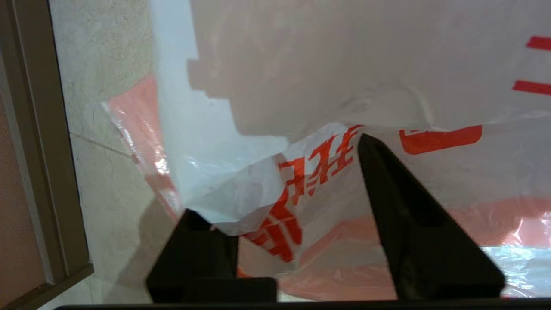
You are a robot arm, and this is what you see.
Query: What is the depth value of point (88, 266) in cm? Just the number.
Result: 36.5
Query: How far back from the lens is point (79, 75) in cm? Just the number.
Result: 25.8
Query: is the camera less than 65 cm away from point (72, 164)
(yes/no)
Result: Yes.
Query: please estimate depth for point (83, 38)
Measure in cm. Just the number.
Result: 24.0
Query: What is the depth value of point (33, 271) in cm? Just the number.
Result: 32.0
